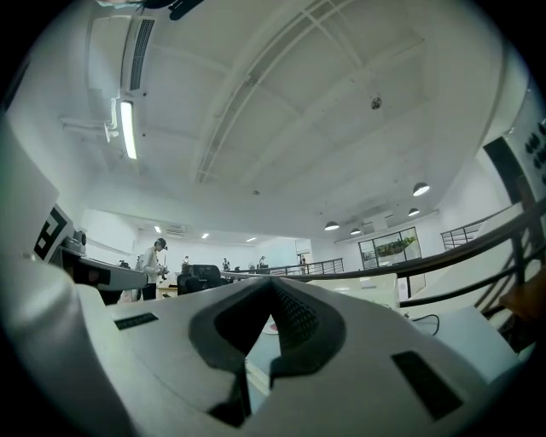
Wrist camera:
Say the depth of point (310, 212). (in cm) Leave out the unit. 491
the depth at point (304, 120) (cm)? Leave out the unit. 207
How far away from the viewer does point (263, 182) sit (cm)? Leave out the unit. 363
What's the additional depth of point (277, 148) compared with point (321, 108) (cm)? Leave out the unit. 83
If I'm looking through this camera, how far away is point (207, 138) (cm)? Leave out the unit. 203
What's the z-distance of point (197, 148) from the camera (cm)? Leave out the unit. 221
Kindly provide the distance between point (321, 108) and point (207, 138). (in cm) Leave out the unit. 215
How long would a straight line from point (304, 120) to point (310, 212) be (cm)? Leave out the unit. 339
